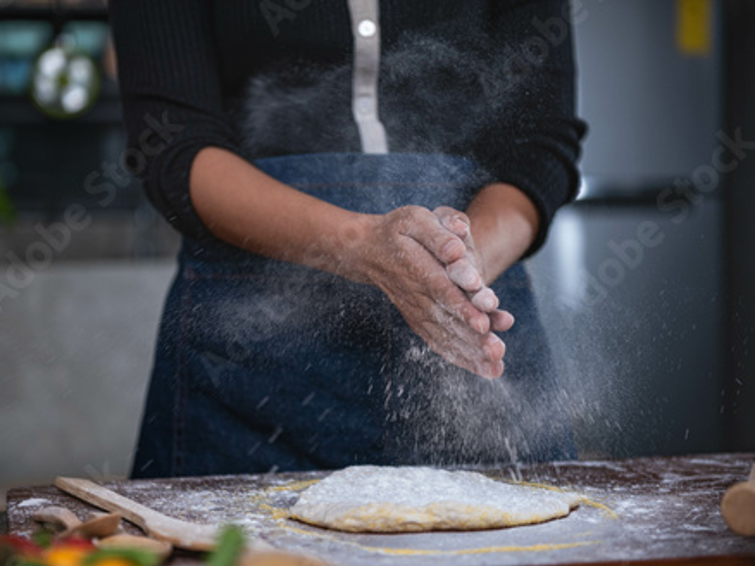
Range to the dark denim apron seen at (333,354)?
1.46 meters.
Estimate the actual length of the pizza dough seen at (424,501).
0.23 meters.
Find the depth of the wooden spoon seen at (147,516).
1.15 meters.
